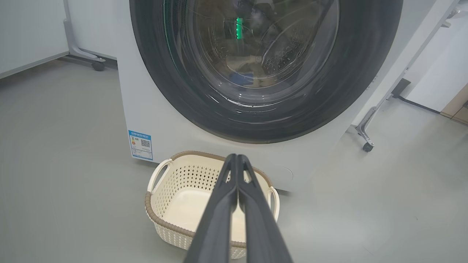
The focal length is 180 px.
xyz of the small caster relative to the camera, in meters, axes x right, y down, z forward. -0.705, -0.384, 0.888
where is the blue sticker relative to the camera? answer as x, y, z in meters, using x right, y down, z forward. -0.259, 0.002, 0.485
